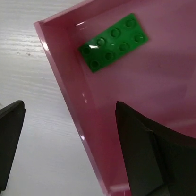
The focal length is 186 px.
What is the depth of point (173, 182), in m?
0.06
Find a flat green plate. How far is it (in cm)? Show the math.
Location: (112, 42)
Edge pixels: (84, 60), (140, 26)
Size in pixels = √((140 - 84)² + (60 - 26)²) = 66 px
Actual size ≈ 6.5 cm
Distance from the camera = focal length · actual size / size in pixels = 186 · 6.5 / 66 = 18.3 cm
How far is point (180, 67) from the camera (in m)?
0.18
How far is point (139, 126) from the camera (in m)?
0.09
